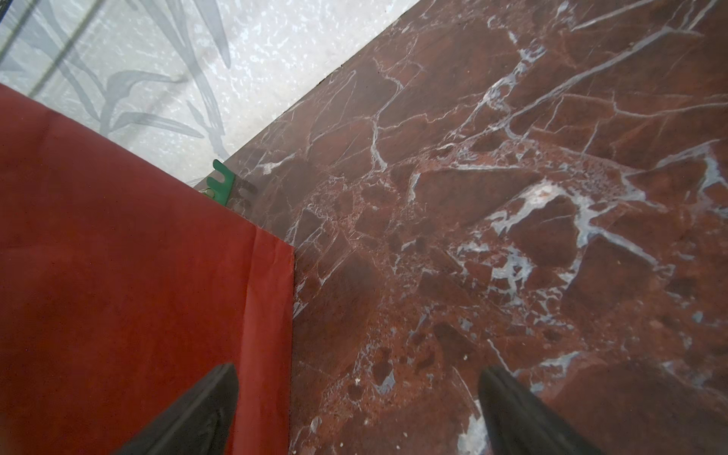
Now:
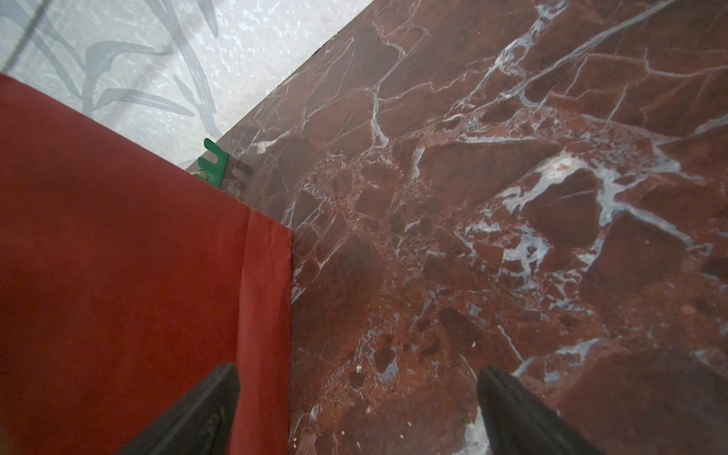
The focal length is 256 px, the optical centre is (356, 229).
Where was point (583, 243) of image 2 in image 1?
[563, 263]
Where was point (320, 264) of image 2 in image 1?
[321, 280]
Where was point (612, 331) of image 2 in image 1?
[590, 344]
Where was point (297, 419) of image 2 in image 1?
[297, 432]
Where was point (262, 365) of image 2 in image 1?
[265, 377]
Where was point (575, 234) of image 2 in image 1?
[556, 255]
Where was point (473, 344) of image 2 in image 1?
[465, 356]
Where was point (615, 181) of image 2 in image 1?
[590, 207]
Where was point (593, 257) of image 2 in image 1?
[571, 276]
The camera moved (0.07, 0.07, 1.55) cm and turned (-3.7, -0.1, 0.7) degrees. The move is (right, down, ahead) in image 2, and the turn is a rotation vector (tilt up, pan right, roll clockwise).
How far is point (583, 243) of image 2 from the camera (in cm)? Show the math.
Match in image 1: (563, 263)
Lens distortion: small
Without the rotation = (563, 263) rotated by (3.7, 0.1, -0.7) degrees = (563, 244)
Parallax in x = 563 - 583 = -20 px
Pixels from centre = 563 - 356 = 207 px
Depth = (focal length × move right - pixels from centre × move ahead) / parallax = (256 × 0.07 - 207 × 1.55) / (-20) = (17.92 - 320.85) / (-20) = -302.93 / (-20) = 15.1 cm
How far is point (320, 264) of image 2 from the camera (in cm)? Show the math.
Match in image 1: (321, 280)
Lens distortion: small
Without the rotation = (321, 280) rotated by (3.7, 0.1, -0.7) degrees = (322, 263)
Parallax in x = 322 - 320 = 2 px, too small to triangulate
Estimated depth ≈ 24.5 cm
